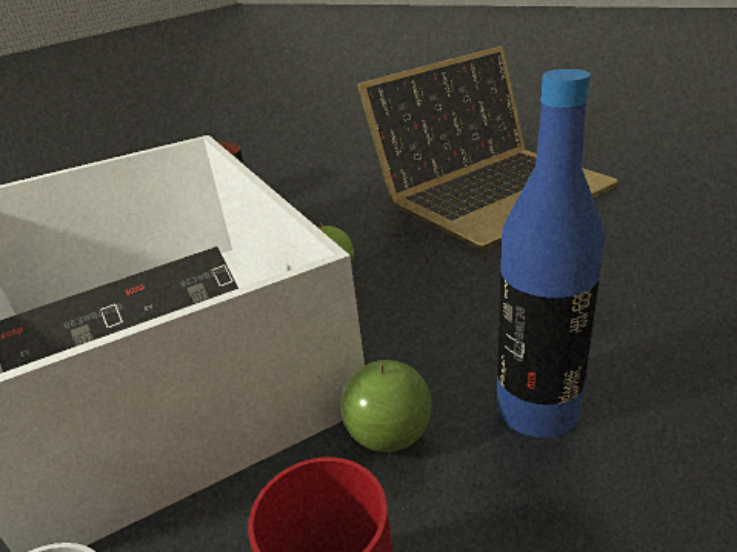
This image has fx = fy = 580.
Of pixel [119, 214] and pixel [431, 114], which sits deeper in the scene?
pixel [431, 114]
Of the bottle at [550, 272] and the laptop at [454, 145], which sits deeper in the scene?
the laptop
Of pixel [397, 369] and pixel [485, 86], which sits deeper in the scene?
pixel [485, 86]
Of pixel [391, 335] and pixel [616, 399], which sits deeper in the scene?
pixel [391, 335]
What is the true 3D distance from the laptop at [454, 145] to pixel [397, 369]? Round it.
roughly 58 centimeters
